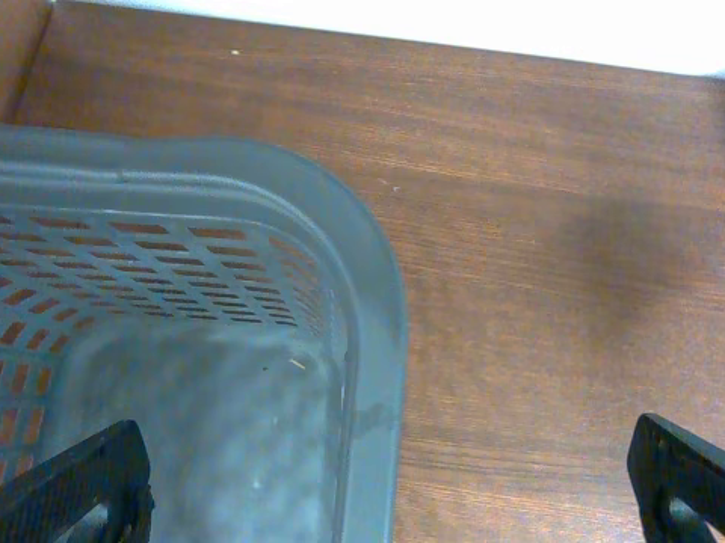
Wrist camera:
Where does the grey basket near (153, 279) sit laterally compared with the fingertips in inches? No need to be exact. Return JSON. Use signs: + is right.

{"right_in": -6}

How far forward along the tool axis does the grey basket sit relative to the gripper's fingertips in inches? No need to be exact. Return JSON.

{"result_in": 8}

